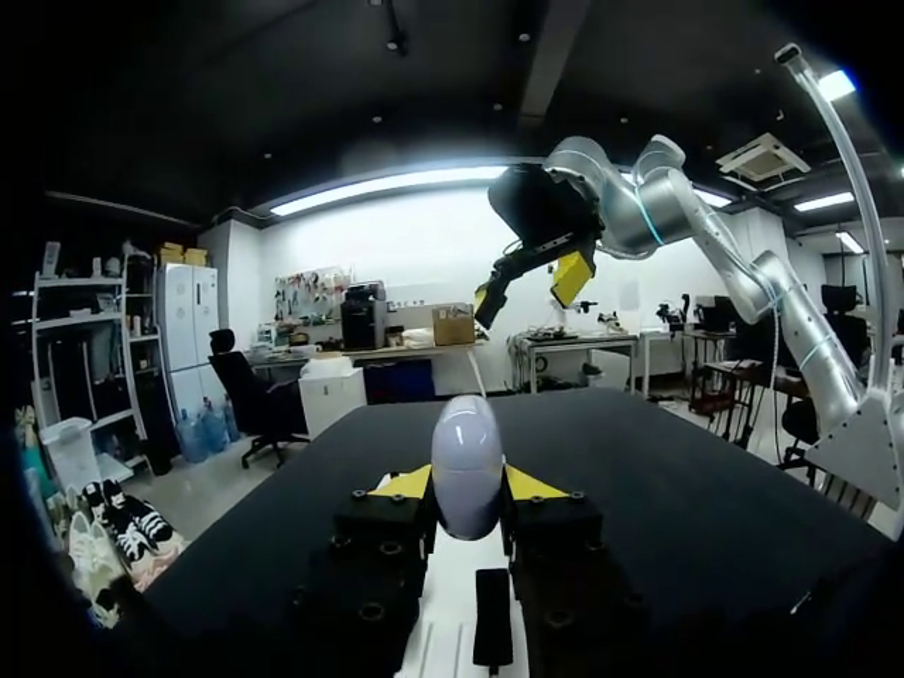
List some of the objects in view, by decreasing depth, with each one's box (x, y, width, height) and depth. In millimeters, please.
- pegboard with tools: [274, 267, 78, 58]; 3106 mm
- black coffee machine: [340, 281, 47, 69]; 2632 mm
- cardboard box: [432, 304, 43, 42]; 2531 mm
- blue water bottle: [223, 396, 17, 46]; 2207 mm
- white cabinet: [299, 367, 68, 72]; 2064 mm
- black office chair: [209, 329, 100, 140]; 1779 mm

